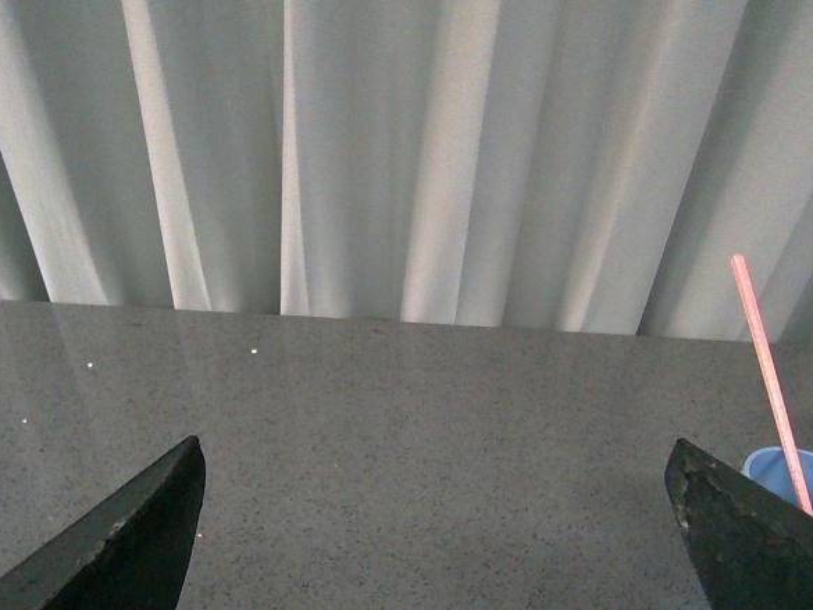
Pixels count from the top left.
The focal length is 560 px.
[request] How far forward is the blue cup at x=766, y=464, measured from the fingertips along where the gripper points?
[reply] 7.4in
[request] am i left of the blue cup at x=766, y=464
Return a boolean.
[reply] True
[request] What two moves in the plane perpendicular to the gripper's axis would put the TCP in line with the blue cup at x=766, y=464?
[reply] Right: 9.5in, then down: 6.9in
